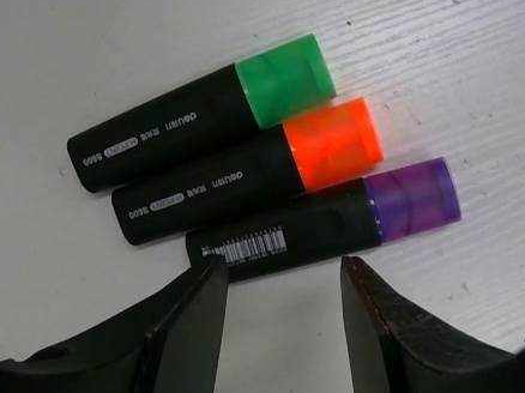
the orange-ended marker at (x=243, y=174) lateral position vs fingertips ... 0.6 inches to the left
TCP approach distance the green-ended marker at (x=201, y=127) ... 2.1 inches
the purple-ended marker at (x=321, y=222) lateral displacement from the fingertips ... 0.5 inches to the right
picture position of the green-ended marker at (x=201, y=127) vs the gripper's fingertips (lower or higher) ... higher
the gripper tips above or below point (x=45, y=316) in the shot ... above
